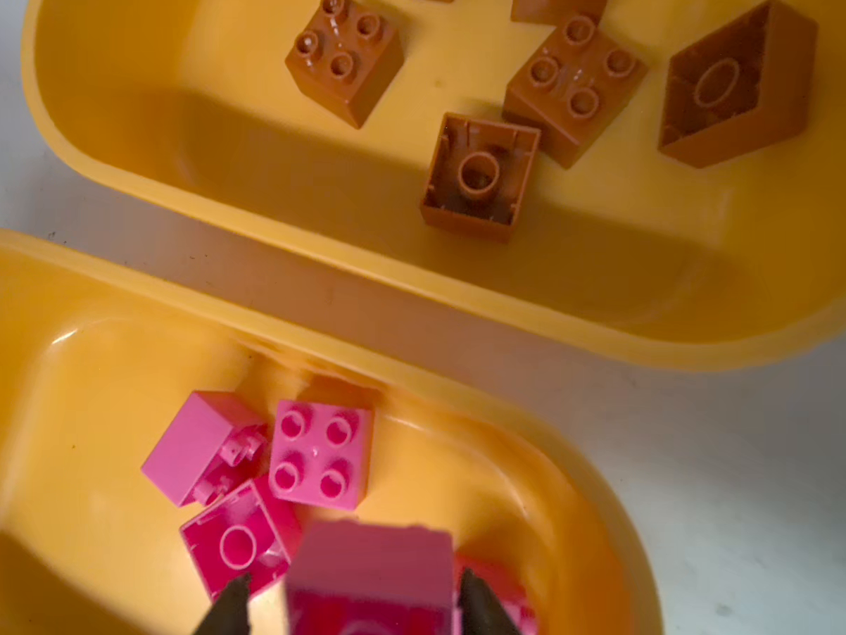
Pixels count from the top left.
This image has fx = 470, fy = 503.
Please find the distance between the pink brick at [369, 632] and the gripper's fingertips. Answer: Around 0.9 centimeters to the pink brick at [369, 632].
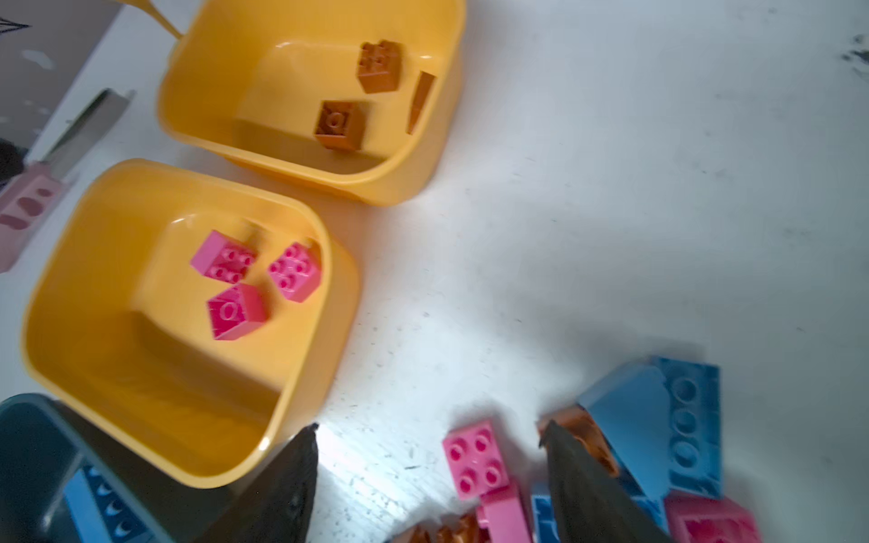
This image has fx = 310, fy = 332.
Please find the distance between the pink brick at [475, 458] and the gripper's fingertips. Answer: Around 10.5 centimeters to the pink brick at [475, 458].
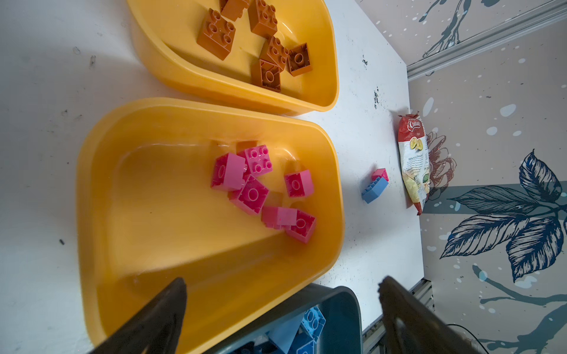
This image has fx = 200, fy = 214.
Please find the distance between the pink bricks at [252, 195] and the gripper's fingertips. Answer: Around 13.5 centimeters to the pink bricks at [252, 195].
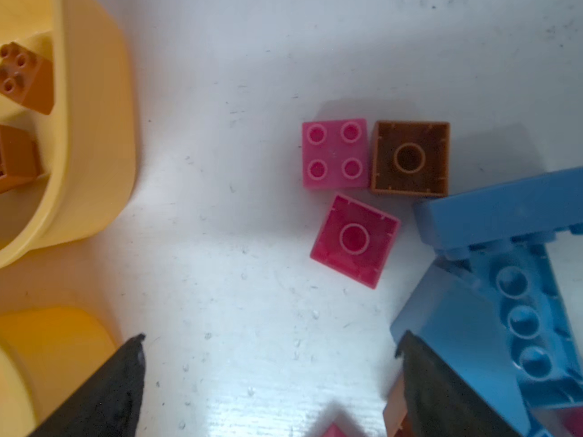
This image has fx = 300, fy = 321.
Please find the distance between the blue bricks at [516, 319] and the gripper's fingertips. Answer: Around 11.6 centimeters to the blue bricks at [516, 319].
